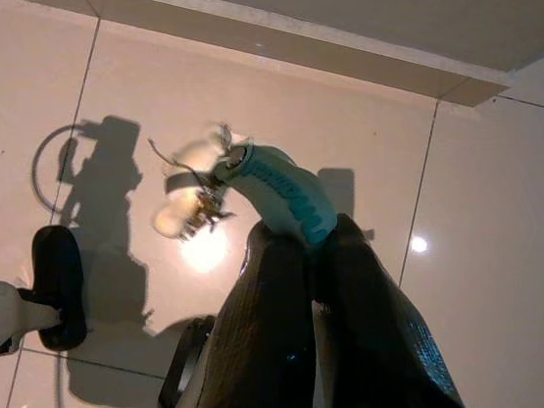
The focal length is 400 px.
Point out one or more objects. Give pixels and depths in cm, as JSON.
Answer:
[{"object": "keys", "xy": [198, 205], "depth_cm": 61.2}, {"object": "ribbed teal plastic fob", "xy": [281, 195], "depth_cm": 7.7}]

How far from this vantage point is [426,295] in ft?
2.179

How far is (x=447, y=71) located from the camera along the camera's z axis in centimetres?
56.6

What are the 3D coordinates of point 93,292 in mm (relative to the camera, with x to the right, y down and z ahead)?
(-291, 145, 643)

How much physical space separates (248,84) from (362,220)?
0.291 metres

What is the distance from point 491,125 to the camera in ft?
2.163

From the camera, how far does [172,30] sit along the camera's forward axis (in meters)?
0.628

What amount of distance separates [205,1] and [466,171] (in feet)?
1.600

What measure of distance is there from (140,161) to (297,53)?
30.3 cm

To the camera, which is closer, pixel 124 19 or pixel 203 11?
pixel 203 11

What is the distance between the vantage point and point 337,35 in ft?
1.808

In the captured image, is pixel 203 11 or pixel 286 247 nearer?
pixel 286 247

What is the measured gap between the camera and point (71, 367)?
0.640 m

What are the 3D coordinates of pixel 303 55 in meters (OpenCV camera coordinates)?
(0.048, -0.229, 0.609)

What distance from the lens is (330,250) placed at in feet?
0.231

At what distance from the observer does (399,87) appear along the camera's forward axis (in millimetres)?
649

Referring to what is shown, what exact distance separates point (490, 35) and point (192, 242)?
50.8 cm
